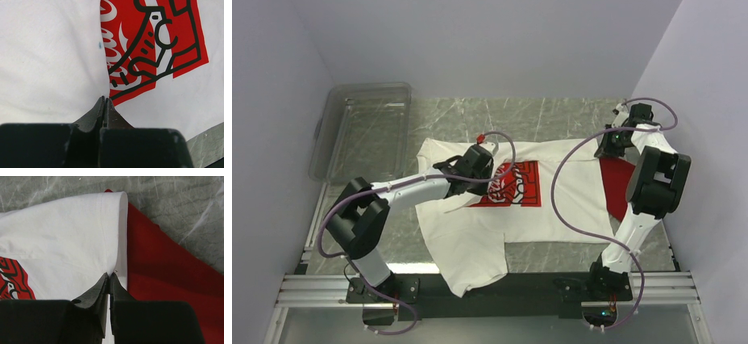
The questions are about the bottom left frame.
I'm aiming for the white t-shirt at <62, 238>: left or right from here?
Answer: Left
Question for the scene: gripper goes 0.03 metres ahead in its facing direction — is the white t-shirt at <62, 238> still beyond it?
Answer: Yes
